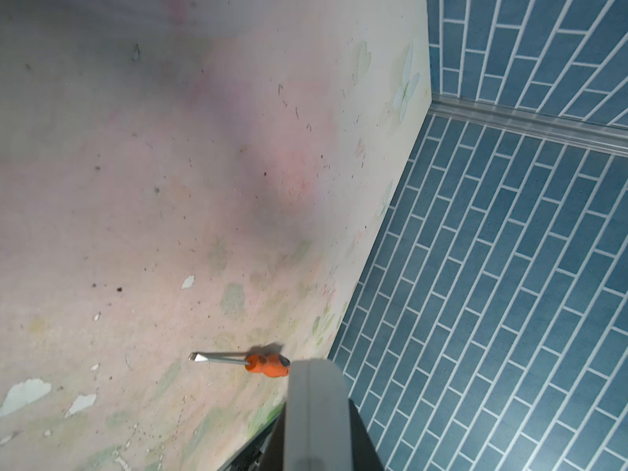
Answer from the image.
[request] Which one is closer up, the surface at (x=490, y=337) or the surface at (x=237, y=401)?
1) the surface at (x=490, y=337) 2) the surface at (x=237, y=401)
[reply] 2
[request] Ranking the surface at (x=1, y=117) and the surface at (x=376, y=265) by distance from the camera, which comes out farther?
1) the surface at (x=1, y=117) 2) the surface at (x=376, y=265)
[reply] 2
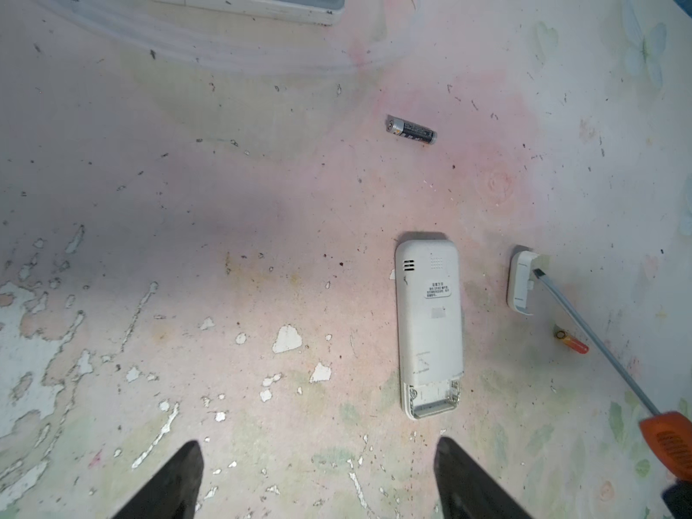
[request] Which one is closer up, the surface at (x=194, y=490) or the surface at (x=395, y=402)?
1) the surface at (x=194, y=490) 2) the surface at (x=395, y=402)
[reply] 1
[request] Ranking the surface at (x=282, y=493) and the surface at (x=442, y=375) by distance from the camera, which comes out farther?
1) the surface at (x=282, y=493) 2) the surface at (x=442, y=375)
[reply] 2
